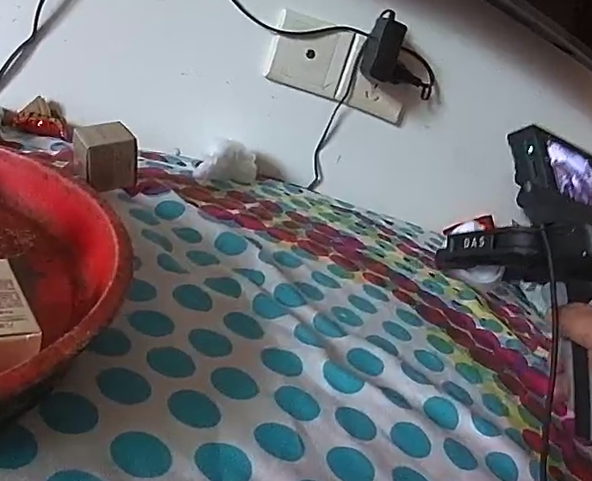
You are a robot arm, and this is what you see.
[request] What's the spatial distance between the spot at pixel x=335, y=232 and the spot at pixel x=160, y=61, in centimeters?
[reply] Roughly 26.4 centimeters in a straight line.
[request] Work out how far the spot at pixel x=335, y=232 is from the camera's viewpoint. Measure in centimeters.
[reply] 54.9 centimeters or so.
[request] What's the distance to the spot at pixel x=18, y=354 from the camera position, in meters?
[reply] The spot at pixel x=18, y=354 sits about 0.181 meters away.
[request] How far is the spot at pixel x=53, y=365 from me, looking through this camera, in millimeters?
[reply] The camera is 161 millimeters from the spot at pixel x=53, y=365.
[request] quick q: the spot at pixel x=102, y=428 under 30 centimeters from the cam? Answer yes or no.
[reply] Yes
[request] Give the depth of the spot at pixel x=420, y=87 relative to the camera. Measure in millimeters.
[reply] 635 millimeters, roughly.
